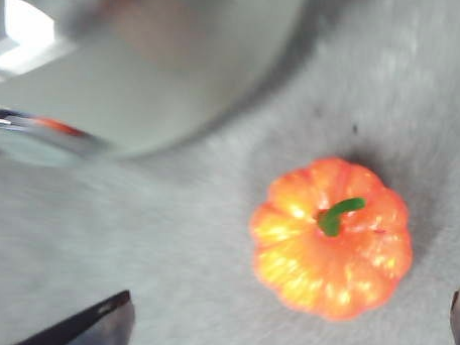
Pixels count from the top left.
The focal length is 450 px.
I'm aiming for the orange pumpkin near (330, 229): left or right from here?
right
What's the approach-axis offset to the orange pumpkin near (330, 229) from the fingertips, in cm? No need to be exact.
8
